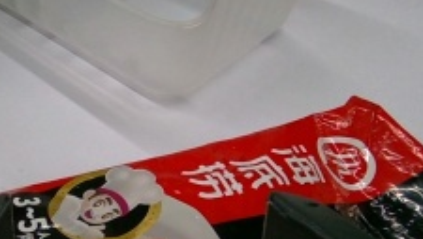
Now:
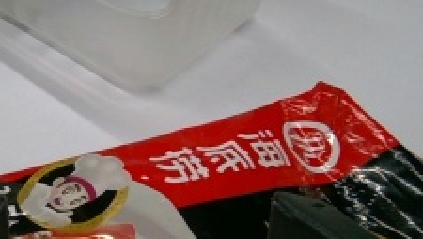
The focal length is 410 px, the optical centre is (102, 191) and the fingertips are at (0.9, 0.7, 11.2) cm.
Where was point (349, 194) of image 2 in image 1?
[387, 213]
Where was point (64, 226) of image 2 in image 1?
out of view
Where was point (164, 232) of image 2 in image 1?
out of view
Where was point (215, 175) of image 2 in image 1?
[249, 192]
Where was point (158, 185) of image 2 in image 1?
[192, 200]
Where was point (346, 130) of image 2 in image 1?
[383, 147]
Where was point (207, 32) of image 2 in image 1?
[237, 43]
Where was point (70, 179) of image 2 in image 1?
[101, 192]
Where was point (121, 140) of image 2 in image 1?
[150, 152]
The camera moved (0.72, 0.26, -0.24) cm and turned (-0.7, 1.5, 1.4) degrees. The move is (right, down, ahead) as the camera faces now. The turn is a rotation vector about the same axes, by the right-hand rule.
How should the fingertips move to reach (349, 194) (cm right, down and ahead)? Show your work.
Match in image 1: (387, 213)
Lens distortion: small
With the camera's turn undone = (387, 213) rotated by (0.7, -1.5, -1.4) degrees = (372, 201)
Parallax in x = 372 - 349 = 23 px
Pixels from centre = 372 - 102 = 270 px
Depth = (focal length * move right - pixels from centre * move ahead) / parallax = (410 * 0.72 - 270 * (-0.24)) / 23 = (295.2 - (-64.8)) / 23 = 360 / 23 = 15.7 cm
Right of the camera = (x - centre x) * depth / focal length = (349 - 102) * 15.7 / 410 = 9.5 cm
Down from the camera = (y - centre y) * depth / focal length = (194 - 191) * 15.7 / 410 = 0.1 cm
Offset = (right, down, depth) - fingertips = (9.5, 0.1, 15.7) - (0.9, 0.7, 11.2) = (8.6, -0.6, 4.5) cm
If I closed now, would that point be between the fingertips? no
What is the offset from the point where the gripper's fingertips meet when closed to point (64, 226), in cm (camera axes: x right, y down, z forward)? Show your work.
Match in image 1: out of view, so can't triangulate
Estimated depth ≈ 13.2 cm
Right of the camera = (x - centre x) * depth / focal length = (64 - 102) * 13.2 / 410 = -1.2 cm
Down from the camera = (y - centre y) * depth / focal length = (226 - 191) * 13.2 / 410 = 1.1 cm
Offset = (right, down, depth) - fingertips = (-1.2, 1.1, 13.2) - (0.9, 0.7, 11.2) = (-2.1, 0.4, 2.0) cm
If I closed now, would that point be between the fingertips? no
